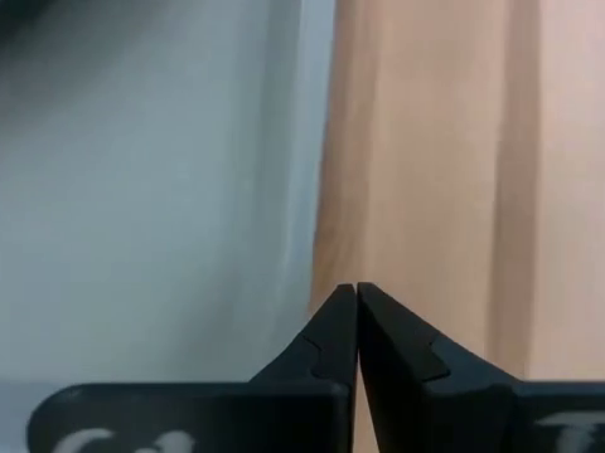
Input: what depth is the spot at <161, 263> at
Use millimeters.
Output: 139
Input: how far is the spot at <235, 263> from the spot at <537, 332> in real life
Use millimeters.
Output: 106
Input: Distance of the spot at <392, 40> from the lens, in millimeters?
Output: 138
Input: what is distance between the spot at <182, 61> and the spot at <450, 214>
Use millimeters.
Output: 105
Input: Estimate the distance from the camera to the spot at <450, 214>. Use millimeters.
Output: 137
Input: Give me the depth of the spot at <214, 336>. Use millimeters.
Output: 138
